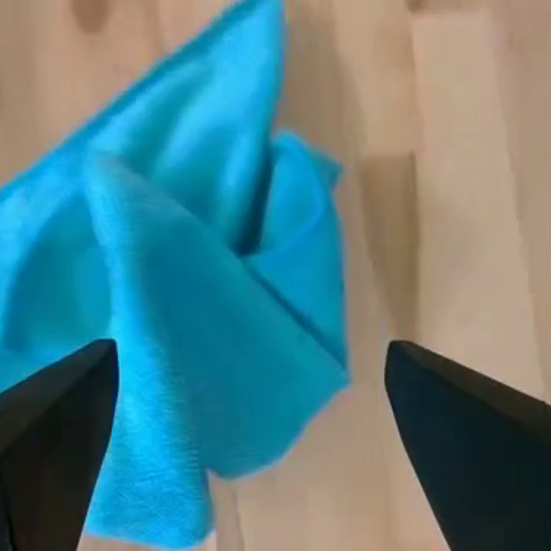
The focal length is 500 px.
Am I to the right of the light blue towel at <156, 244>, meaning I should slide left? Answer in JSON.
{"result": true}
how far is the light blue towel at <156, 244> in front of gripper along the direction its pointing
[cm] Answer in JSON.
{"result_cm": 7.5}
